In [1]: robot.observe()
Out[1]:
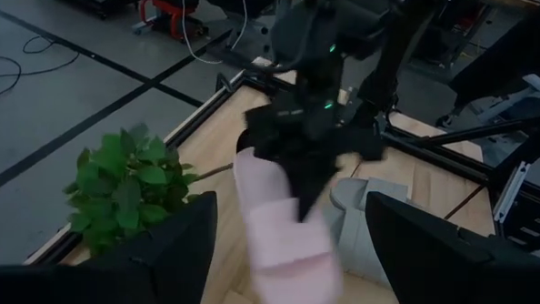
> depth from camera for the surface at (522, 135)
~0.74 meters.
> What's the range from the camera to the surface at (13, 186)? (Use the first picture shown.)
~1.41 meters.
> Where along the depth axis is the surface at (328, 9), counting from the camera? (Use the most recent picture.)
~0.29 meters.
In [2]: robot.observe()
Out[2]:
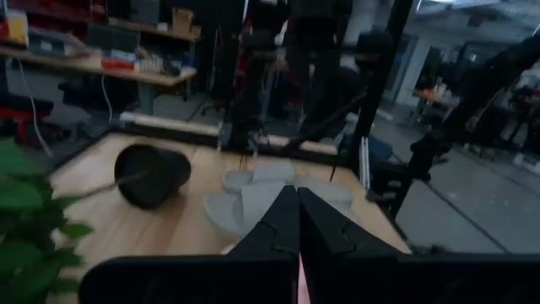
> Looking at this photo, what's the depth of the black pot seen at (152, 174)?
~0.50 meters.
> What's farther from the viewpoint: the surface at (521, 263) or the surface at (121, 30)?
The surface at (121, 30).
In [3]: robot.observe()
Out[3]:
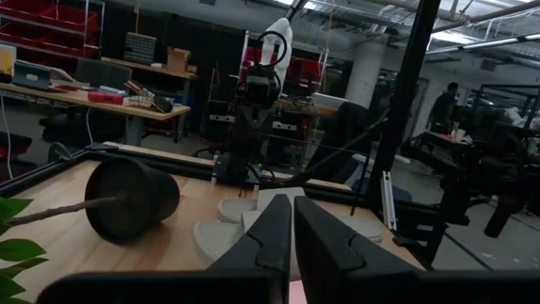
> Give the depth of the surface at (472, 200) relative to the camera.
~0.82 meters.
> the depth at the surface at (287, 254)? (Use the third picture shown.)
~0.07 meters.
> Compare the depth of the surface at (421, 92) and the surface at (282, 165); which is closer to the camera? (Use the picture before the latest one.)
The surface at (282, 165).
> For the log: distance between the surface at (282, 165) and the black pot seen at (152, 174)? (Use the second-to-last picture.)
~0.24 meters.
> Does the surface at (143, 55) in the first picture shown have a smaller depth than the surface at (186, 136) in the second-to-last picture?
No.
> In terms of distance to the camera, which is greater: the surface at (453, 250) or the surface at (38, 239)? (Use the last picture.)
The surface at (453, 250).
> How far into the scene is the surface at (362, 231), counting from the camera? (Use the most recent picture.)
~0.46 meters.
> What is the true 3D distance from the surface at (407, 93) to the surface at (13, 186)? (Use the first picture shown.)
~2.85 meters.
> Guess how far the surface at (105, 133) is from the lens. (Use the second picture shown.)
~0.76 meters.
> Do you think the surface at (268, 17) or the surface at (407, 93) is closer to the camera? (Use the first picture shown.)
The surface at (407, 93).
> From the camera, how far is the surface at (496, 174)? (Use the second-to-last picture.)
~3.95 meters.
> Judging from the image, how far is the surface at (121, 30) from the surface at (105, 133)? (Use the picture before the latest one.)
~2.42 meters.
